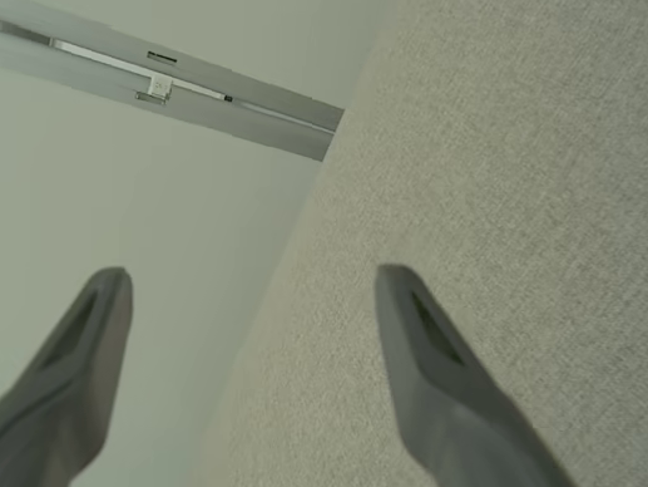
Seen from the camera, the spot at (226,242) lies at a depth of 74.6 cm.
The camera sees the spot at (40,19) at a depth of 58.3 cm.
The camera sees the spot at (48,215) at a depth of 67.3 cm.
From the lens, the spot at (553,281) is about 20.6 cm away.
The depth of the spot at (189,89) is 65.6 cm.
